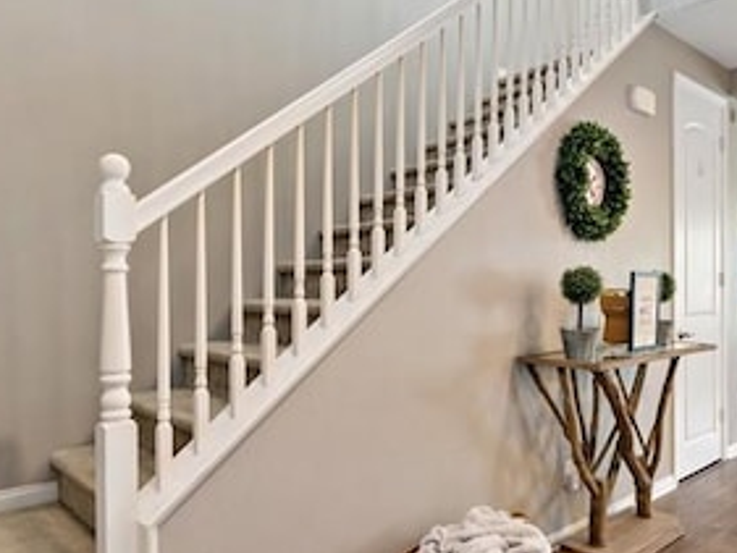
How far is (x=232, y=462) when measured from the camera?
5.93 feet

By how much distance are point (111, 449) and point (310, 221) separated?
1.71 m

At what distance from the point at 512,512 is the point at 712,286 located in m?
2.36

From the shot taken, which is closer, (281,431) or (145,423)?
(281,431)

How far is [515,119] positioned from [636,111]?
102 centimetres

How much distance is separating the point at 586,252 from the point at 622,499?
132 centimetres

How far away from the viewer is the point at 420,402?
7.44 feet

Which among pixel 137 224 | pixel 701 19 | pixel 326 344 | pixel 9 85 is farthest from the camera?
pixel 701 19

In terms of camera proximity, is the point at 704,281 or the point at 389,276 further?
the point at 704,281

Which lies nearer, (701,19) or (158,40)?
(158,40)

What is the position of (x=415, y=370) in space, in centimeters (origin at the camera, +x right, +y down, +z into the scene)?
(19, 34, 226)

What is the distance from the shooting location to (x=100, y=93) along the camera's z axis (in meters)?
2.64

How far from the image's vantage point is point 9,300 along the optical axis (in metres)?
2.46

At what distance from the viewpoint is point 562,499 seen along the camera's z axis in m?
2.88

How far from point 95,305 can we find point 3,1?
1.16m

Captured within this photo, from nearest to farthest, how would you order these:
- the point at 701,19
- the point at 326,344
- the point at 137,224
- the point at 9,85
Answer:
the point at 137,224 → the point at 326,344 → the point at 9,85 → the point at 701,19

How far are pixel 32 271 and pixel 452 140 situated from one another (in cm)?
208

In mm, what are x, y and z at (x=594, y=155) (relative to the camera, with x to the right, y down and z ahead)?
(1122, -589, 2984)

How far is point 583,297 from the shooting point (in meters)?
2.61

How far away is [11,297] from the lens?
246cm

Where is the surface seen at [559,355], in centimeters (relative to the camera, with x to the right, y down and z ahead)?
(87, 35, 273)

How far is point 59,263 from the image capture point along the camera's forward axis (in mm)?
2551

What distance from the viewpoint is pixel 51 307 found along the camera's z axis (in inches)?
100
